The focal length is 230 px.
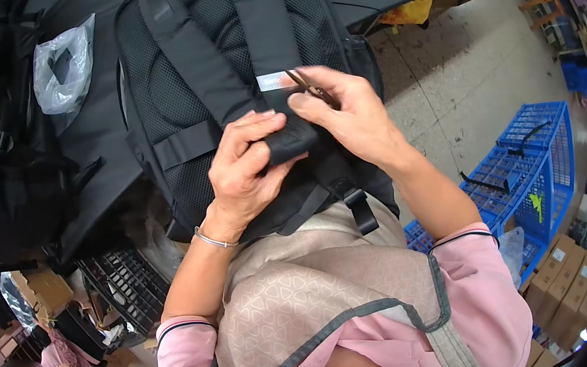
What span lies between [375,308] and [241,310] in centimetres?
13.7

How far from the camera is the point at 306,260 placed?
11.49 inches

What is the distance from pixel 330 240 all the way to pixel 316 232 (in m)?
0.025

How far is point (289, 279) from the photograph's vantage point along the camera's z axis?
214 mm

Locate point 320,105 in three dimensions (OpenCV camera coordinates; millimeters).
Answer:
(26, -72, 204)

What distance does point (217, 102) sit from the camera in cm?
24.5

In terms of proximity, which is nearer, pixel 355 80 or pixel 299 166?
pixel 355 80

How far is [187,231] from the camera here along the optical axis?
0.291 meters

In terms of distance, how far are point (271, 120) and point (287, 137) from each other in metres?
0.023

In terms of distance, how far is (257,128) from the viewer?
0.207 m

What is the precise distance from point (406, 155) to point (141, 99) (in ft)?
1.056

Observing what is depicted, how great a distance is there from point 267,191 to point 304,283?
102 millimetres

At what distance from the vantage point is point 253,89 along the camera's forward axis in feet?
0.906

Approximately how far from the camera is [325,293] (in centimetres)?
19.4

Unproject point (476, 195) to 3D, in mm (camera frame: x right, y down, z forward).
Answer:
(1080, 95, 1027)

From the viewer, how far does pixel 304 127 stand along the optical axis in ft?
0.715

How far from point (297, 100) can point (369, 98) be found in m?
0.068

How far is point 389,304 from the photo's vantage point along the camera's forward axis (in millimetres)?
158

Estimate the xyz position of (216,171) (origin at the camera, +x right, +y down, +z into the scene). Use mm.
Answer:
(-73, -11, 210)
